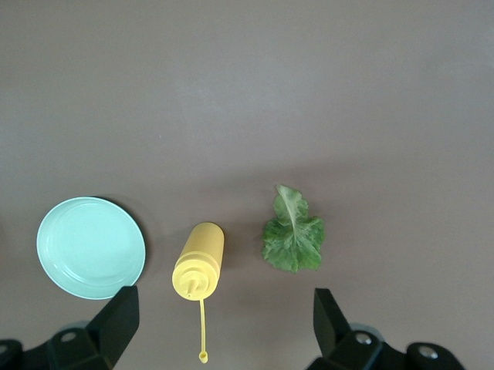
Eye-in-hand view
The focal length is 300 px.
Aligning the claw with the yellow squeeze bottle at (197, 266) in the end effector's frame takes 5.5 cm to the left and 7.3 cm down.
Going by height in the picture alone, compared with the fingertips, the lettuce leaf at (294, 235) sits higher.
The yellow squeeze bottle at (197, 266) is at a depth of 39.6 cm.
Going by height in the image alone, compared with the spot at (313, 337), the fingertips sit higher.
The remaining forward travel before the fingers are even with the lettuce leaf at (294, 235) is 37.2 cm.
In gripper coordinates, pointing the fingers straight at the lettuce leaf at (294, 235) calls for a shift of 9.7 cm to the right and 7.3 cm down.
